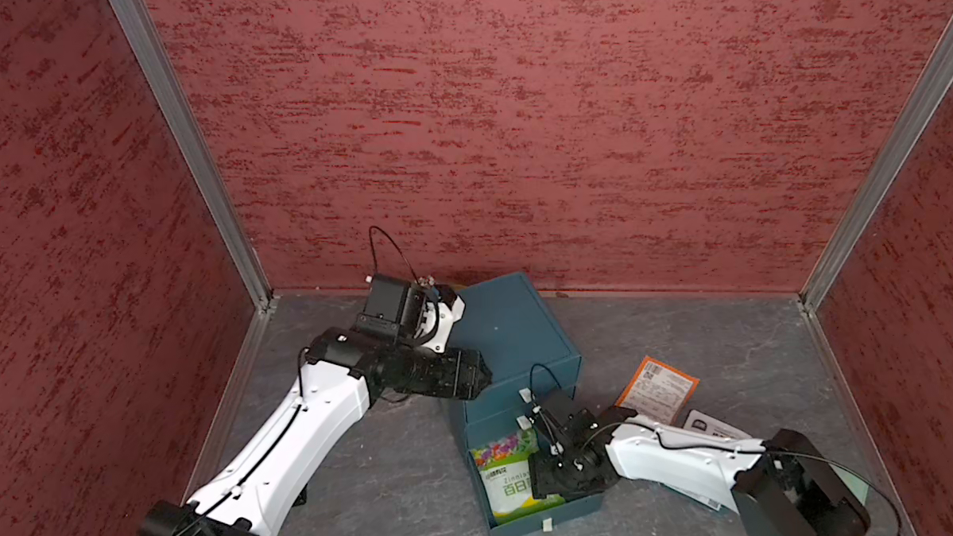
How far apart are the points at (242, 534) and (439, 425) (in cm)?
60.7
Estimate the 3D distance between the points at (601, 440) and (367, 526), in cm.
45.1
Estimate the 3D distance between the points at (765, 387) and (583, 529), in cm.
46.0
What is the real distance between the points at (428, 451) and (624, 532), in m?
0.353
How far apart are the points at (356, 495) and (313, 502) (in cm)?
6.9
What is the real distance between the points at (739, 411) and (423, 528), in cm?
60.4
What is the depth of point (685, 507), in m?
0.934
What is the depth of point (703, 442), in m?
0.584
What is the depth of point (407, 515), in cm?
92.4
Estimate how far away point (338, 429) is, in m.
0.544
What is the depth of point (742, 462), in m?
0.535
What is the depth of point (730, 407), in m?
1.056
